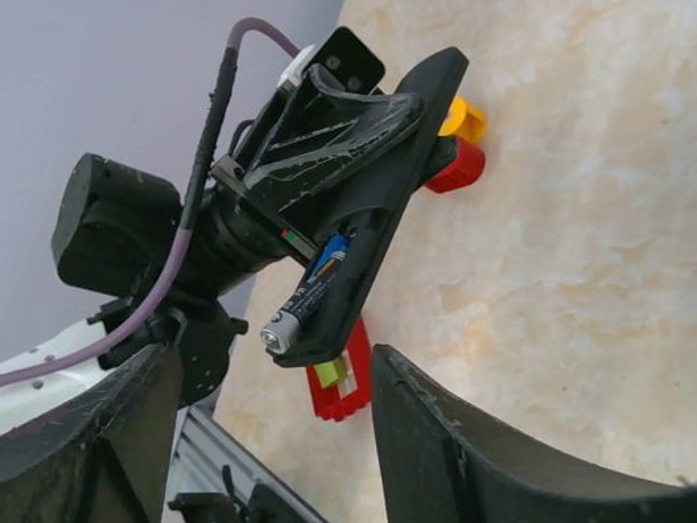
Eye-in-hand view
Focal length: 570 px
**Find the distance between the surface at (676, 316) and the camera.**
It's roughly 15.0 in from the lens.

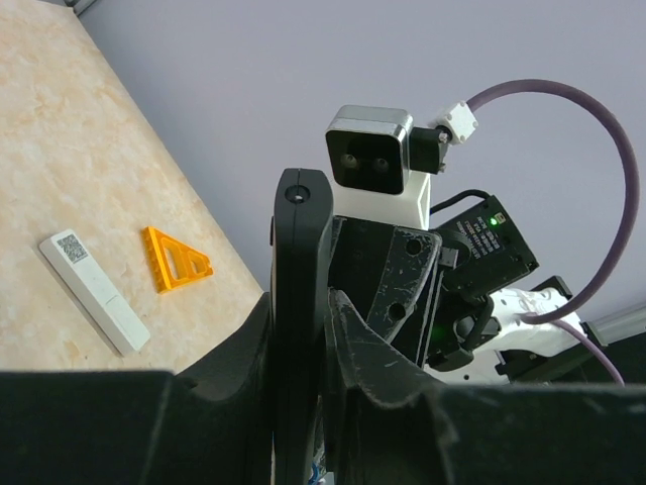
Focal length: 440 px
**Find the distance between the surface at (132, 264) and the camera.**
It's roughly 21.9 in from the lens.

